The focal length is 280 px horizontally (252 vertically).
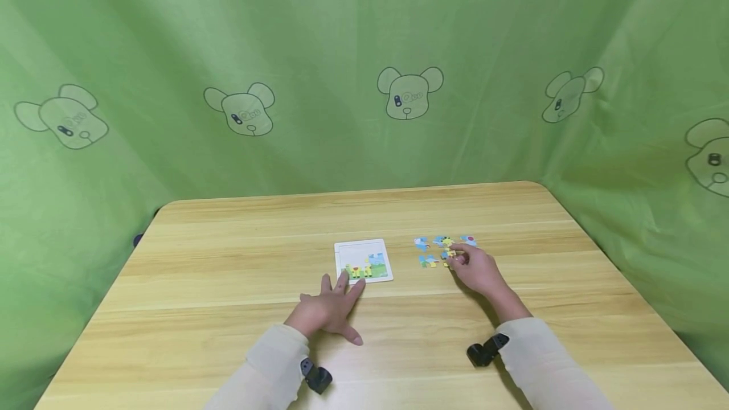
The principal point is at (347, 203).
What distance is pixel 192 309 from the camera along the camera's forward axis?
511 millimetres

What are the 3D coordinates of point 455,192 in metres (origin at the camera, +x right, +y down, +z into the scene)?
(0.280, -0.031, 0.712)

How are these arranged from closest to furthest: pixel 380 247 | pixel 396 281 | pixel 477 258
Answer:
pixel 477 258 → pixel 396 281 → pixel 380 247

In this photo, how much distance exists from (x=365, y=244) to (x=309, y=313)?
0.816 ft

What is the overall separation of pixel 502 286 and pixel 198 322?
52.8 centimetres

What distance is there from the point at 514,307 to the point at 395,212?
325 millimetres

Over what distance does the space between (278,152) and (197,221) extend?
0.283m

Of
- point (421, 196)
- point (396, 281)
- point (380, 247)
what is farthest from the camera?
point (421, 196)

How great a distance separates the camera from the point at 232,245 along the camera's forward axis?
618mm

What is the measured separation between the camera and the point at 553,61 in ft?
1.654

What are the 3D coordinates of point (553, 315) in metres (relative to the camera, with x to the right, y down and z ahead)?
(0.357, 0.216, 0.478)

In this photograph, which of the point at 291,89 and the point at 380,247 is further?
the point at 380,247

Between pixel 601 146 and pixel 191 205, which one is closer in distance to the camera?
pixel 601 146

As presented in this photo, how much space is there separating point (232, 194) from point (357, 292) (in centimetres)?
44.5

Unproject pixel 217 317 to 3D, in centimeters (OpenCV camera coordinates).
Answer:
(-23.7, 23.1, 50.0)

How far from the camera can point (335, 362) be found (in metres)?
0.440

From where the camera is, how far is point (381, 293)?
0.519 metres

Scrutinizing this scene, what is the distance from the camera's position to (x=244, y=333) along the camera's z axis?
478mm

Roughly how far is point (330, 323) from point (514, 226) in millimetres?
477

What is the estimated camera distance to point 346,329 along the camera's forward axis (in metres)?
0.451

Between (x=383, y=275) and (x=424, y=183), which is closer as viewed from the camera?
(x=383, y=275)

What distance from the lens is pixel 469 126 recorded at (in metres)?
0.609

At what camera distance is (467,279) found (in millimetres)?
473
